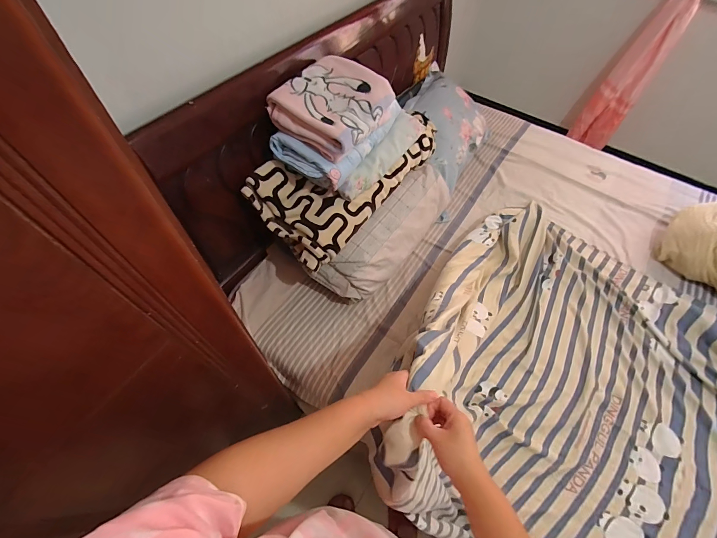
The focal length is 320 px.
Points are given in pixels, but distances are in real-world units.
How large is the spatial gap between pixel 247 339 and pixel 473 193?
122.7 centimetres

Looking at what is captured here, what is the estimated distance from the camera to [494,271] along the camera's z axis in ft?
3.852

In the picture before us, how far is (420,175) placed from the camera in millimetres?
1196

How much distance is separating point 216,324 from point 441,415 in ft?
1.188

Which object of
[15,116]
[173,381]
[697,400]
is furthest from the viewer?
[697,400]

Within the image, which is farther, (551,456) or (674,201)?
(674,201)

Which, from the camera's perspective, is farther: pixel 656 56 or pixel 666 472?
pixel 656 56

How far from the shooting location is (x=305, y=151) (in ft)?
3.028

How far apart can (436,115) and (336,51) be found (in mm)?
465

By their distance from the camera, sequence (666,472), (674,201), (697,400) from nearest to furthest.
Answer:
1. (666,472)
2. (697,400)
3. (674,201)

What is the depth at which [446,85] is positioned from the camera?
1415 mm

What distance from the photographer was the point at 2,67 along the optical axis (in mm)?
170

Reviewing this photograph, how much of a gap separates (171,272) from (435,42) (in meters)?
1.691

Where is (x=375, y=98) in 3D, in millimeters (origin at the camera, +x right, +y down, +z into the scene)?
(48, -486, 920)

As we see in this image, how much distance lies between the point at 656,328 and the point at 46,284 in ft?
5.000

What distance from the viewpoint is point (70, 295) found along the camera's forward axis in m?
0.265

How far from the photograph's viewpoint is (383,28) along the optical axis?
122.0 centimetres

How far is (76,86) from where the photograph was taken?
0.680 ft

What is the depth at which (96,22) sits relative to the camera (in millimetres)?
546

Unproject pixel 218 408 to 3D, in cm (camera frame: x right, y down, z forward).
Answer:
(-26.1, 26.0, 60.1)

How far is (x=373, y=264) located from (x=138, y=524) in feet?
2.856

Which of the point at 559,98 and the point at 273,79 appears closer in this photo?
the point at 273,79

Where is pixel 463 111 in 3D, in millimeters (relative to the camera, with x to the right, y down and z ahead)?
(459, -686, 1408)
